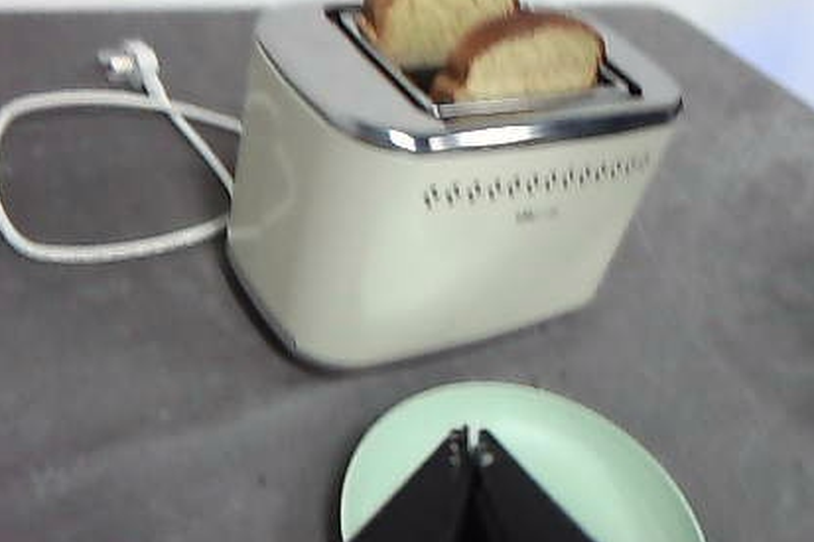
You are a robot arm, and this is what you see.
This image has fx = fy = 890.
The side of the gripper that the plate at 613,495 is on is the right.
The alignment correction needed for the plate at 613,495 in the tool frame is 8.2 centimeters to the right and 22.5 centimeters down.
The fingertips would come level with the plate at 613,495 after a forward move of 32.2 centimeters.
